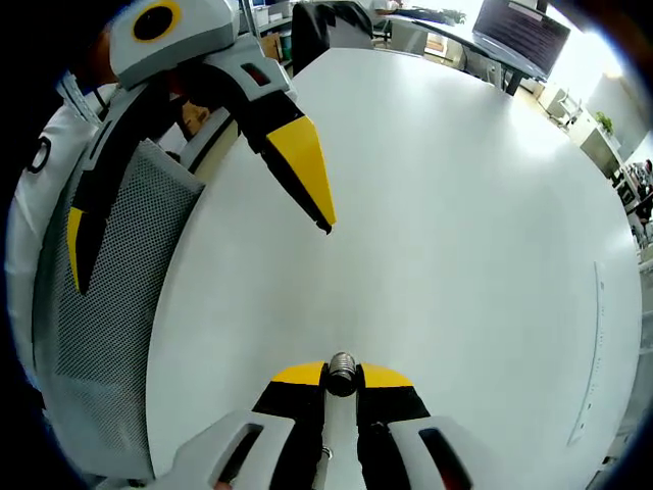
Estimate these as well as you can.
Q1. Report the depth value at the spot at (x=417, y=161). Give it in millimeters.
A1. About 198 millimeters

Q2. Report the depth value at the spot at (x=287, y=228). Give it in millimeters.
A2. About 179 millimeters

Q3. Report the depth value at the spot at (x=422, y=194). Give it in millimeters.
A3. About 185 millimeters

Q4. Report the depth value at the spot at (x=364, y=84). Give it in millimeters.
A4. About 256 millimeters

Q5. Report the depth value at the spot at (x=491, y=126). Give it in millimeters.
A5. About 226 millimeters

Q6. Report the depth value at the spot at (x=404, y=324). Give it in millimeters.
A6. About 151 millimeters

